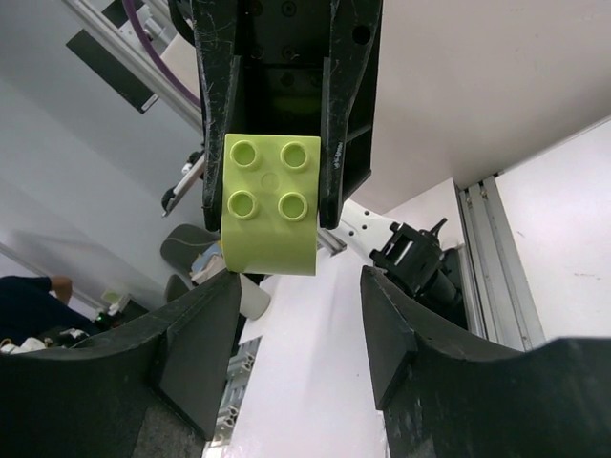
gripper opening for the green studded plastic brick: 29 millimeters
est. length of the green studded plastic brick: 46 millimeters
